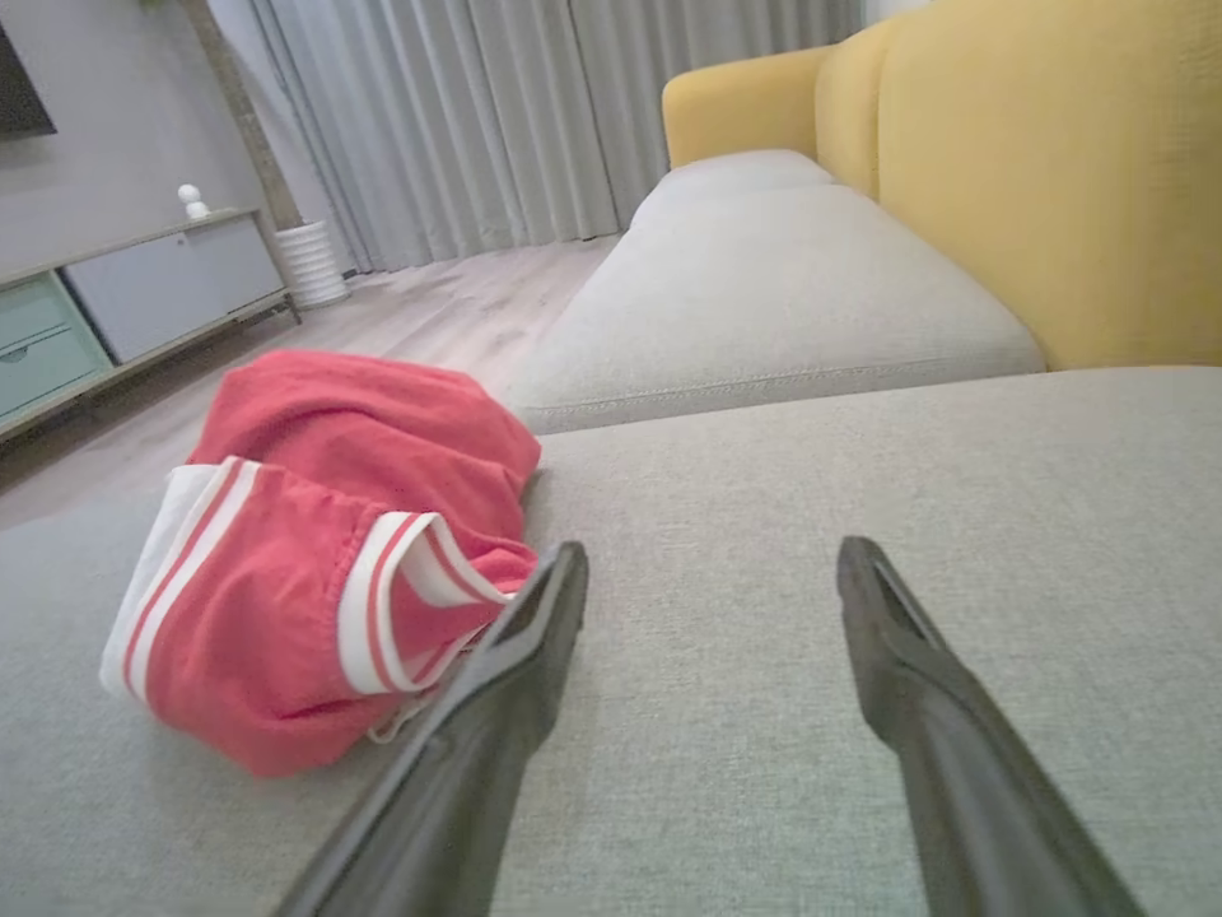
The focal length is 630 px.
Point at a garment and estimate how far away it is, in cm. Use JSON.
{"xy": [336, 562], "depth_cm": 19.6}
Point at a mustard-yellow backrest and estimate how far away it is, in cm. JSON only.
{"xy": [1207, 173], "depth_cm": 44.7}
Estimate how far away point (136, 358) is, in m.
1.997
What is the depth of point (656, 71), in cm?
314.2
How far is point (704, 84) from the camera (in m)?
2.423
